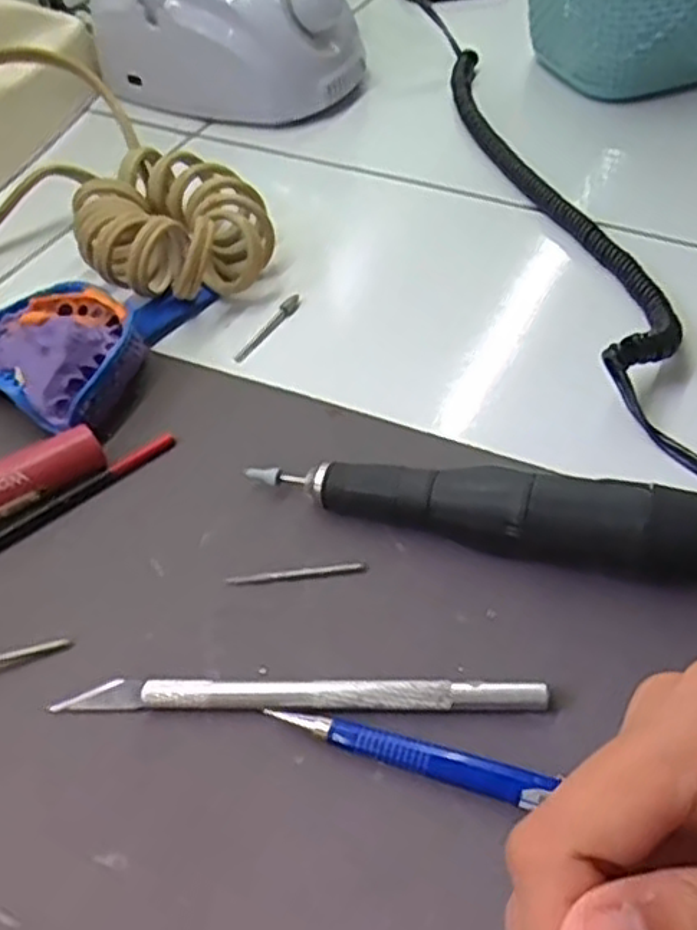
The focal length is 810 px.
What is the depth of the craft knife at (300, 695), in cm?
23.3
